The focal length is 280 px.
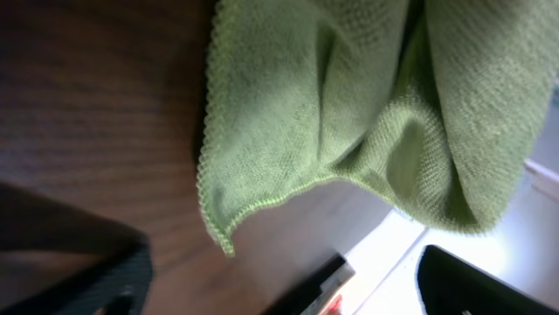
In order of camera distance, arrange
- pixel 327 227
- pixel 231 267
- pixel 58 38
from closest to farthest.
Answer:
pixel 58 38 → pixel 231 267 → pixel 327 227

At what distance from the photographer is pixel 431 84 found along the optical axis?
0.10 meters

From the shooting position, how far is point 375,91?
0.343 ft

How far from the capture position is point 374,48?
0.09 metres

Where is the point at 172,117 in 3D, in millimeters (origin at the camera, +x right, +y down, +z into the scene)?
(-29, -11, 74)

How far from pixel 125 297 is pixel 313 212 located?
0.523ft

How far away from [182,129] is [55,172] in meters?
0.03

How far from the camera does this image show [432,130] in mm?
110

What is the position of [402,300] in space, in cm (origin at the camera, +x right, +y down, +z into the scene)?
(130.7, 154.6, 305.8)

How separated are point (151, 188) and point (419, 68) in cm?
9.8

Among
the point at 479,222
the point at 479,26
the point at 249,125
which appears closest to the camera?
the point at 479,26

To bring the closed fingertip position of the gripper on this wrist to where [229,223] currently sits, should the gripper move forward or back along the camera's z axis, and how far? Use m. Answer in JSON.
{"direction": "forward", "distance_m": 0.027}

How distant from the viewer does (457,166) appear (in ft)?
0.34

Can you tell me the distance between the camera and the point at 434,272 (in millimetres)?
84

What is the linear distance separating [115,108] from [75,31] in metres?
0.02

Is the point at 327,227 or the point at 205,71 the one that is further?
the point at 327,227

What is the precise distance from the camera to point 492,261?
263.5cm

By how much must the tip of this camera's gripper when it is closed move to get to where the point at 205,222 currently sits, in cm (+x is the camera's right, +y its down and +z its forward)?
(-3.1, -0.7, 2.3)

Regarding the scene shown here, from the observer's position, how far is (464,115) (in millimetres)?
88

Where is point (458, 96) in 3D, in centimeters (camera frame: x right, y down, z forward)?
(5.3, -1.9, 8.5)

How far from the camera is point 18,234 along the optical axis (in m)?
0.06

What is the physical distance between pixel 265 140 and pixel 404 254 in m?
3.60

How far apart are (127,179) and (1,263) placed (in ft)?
0.10

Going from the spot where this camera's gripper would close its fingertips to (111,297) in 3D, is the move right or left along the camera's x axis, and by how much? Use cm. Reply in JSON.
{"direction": "left", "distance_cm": 4.4}

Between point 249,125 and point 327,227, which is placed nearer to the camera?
point 249,125

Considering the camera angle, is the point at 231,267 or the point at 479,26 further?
the point at 231,267

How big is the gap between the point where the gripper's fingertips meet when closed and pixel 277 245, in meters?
0.12
